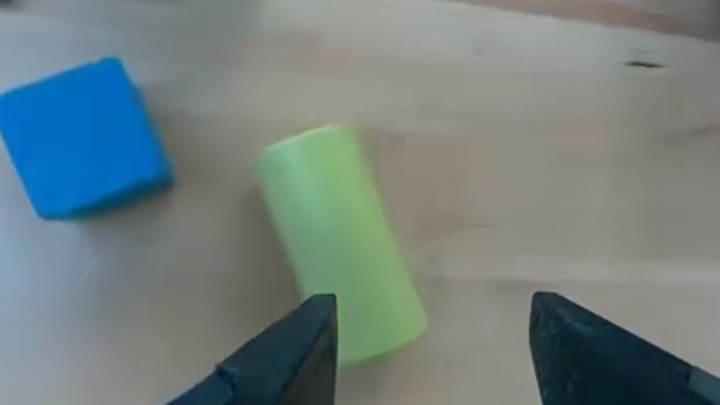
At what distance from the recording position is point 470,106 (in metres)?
0.19

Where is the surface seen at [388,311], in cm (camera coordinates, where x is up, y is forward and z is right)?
(-2.8, 15.3, 0.8)

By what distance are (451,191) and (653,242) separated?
77mm

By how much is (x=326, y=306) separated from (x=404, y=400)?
0.09 metres

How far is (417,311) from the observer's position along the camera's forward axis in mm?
158

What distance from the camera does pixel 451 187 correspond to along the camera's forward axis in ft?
0.61

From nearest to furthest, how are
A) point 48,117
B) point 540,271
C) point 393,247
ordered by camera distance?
point 48,117
point 393,247
point 540,271

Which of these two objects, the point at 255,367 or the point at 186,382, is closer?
the point at 255,367

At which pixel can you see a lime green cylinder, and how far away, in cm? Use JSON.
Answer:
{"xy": [340, 244], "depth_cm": 15.2}

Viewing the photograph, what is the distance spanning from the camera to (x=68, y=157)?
0.14 meters

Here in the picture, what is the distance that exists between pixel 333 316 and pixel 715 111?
0.18 meters

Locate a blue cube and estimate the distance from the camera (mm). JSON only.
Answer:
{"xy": [79, 135], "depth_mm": 138}

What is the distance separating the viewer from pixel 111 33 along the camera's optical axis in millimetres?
167

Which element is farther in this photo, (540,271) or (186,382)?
(540,271)

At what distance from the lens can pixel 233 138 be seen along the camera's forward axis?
0.17 metres

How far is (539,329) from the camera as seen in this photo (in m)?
0.10

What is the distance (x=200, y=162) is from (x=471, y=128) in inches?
3.29

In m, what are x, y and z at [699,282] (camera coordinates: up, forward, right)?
(-0.029, 0.203, 0.121)

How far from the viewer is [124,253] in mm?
165
